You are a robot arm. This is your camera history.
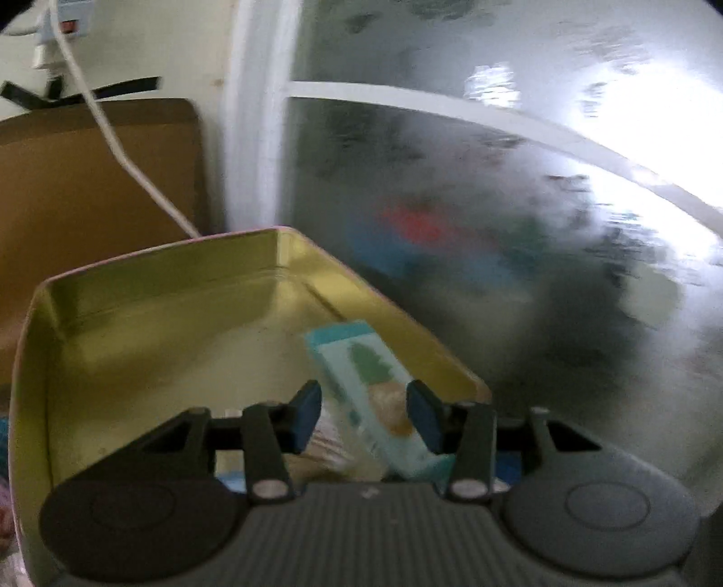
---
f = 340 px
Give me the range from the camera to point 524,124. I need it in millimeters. ~234 mm
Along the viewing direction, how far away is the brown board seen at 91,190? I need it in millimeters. ~260 mm
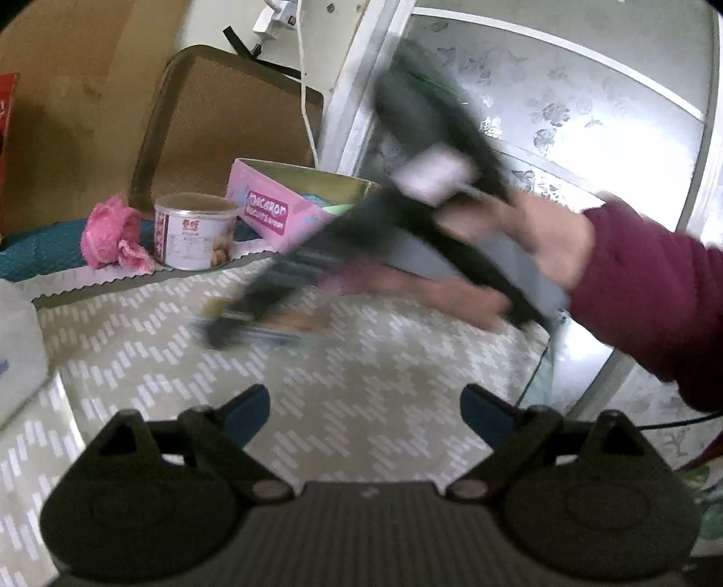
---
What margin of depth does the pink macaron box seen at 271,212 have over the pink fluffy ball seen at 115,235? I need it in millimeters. ~157 mm
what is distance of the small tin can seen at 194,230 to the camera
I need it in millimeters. ~253 mm
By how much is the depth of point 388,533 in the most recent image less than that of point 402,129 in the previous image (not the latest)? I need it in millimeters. 261 mm
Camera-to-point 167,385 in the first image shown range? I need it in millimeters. ~254 mm
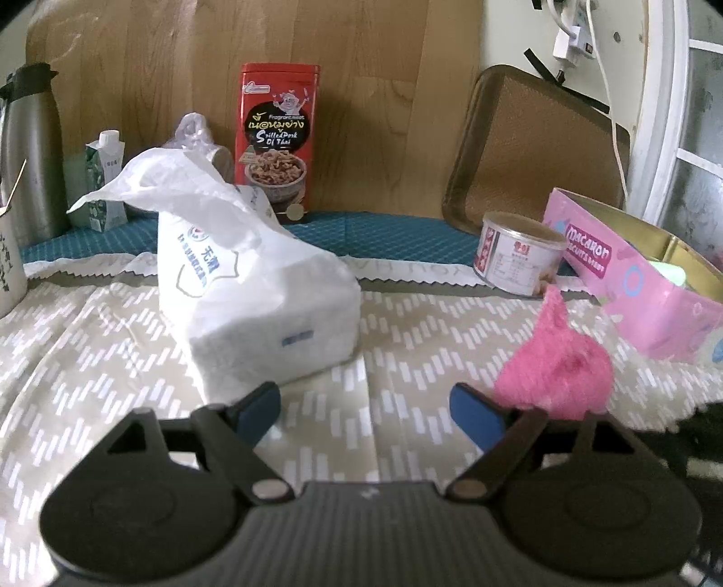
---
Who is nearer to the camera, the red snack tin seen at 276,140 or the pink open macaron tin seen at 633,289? the pink open macaron tin
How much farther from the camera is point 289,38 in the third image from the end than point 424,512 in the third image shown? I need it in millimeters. 272 mm
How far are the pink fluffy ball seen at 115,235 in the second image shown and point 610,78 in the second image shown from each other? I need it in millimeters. ~791 mm
